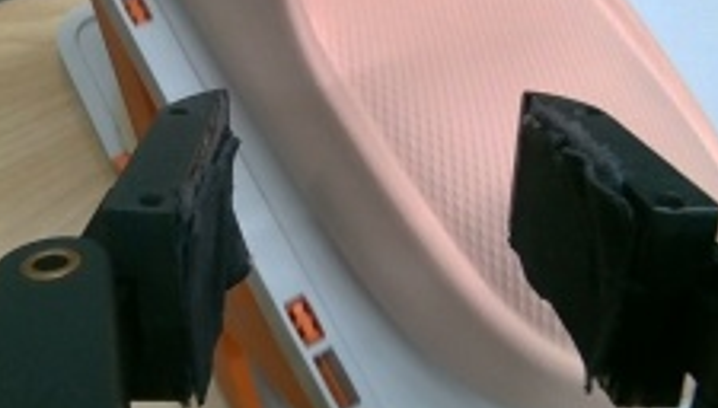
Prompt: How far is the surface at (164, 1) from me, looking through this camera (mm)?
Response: 161 mm

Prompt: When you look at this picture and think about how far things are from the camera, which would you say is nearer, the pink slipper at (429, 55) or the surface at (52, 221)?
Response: The pink slipper at (429, 55)

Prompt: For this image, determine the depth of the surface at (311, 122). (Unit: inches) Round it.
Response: 5 in

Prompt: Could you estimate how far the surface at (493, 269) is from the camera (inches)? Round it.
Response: 5 in

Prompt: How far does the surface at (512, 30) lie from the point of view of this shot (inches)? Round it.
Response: 6 in

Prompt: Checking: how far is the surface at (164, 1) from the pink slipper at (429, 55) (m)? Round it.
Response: 0.07 m

